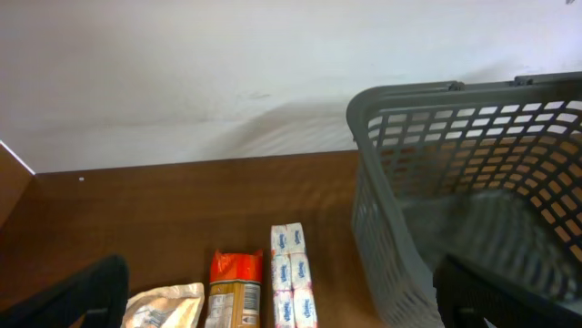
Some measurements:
### Align with the white carton near 300,263: left or right?
Right.

### Estimate the left/right move needed to align the gripper with the orange pack.
Left 9.5 centimetres.

### From the tips of the fingers, how far forward along the approach axis is the white carton near 300,263?
27.1 centimetres.

### Suppose you drive the end effector forward by 12 centimetres. Would you still come up short of the orange pack?
Yes.

